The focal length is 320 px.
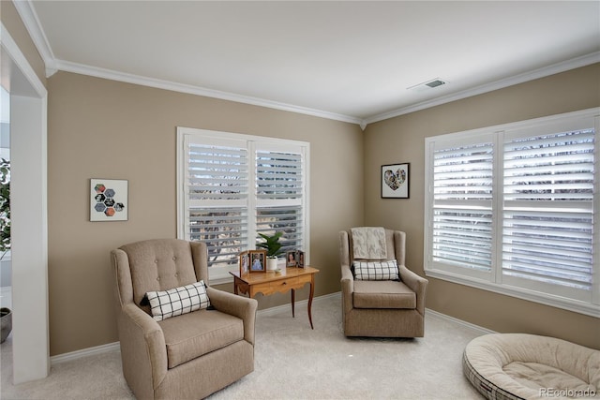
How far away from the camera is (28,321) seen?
2.47m

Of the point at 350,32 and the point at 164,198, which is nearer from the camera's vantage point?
the point at 350,32

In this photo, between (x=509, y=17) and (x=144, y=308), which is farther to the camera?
(x=144, y=308)

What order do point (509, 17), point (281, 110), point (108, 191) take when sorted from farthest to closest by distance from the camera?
point (281, 110), point (108, 191), point (509, 17)

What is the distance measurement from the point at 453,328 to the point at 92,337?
3564 millimetres

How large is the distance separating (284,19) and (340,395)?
2624 millimetres

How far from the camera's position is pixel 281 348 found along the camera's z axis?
3006 mm

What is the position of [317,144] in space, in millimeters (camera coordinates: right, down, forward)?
(233, -742, 4305)

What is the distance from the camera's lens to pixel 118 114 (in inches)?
118

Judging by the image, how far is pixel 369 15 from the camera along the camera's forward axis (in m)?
2.04

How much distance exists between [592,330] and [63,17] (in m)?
4.55

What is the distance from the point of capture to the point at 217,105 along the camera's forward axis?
11.6 feet

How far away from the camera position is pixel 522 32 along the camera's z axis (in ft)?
7.30

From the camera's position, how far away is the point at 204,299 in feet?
8.83

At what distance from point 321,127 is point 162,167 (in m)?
2.11

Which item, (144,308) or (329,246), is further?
(329,246)

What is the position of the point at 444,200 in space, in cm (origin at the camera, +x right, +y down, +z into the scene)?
(167, 0, 370)

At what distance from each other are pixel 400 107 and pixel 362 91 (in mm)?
871

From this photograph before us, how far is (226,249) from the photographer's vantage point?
3.57 m

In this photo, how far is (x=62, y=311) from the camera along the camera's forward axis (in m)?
2.78

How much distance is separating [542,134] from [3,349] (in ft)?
17.4

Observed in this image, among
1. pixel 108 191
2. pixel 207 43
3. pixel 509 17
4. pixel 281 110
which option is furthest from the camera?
pixel 281 110

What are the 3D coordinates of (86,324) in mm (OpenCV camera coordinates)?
(-1912, 1118, 2877)
